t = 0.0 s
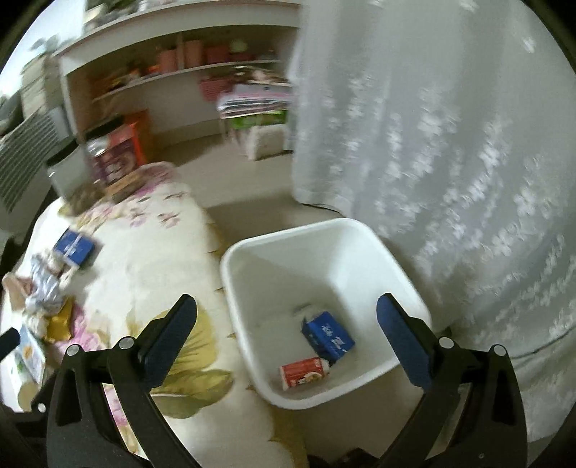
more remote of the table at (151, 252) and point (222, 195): point (222, 195)
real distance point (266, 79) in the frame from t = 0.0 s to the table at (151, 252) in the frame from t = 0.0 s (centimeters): 83.0
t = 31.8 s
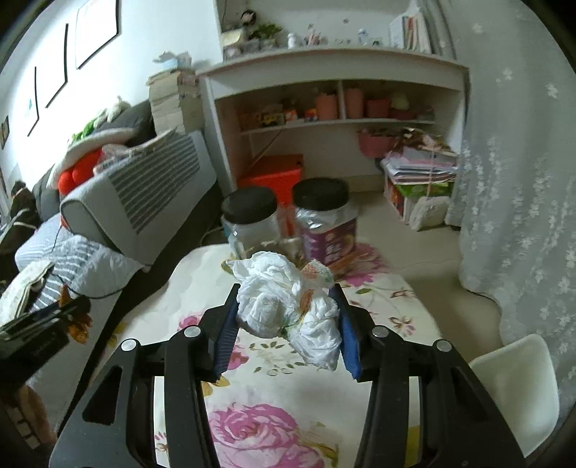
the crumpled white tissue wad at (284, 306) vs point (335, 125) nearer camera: crumpled white tissue wad at (284, 306)
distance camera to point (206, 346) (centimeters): 7.2
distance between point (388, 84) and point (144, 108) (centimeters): 122.2
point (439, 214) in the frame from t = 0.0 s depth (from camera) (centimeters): 37.5
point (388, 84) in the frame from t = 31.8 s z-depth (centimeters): 84.6
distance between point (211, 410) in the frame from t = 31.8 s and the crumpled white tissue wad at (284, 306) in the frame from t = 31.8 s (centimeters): 26.4
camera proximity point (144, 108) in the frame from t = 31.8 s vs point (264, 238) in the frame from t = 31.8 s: point (264, 238) in the frame from t = 31.8 s
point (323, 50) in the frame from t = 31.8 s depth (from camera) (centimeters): 49.5
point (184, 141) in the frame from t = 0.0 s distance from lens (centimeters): 112.5
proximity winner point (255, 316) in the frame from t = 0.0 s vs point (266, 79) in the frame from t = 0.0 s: point (255, 316) in the frame from t = 0.0 s
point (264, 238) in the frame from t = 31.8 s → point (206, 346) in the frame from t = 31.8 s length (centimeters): 28.6
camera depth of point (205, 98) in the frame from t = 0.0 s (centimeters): 91.8
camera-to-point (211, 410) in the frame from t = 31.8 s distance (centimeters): 21.8
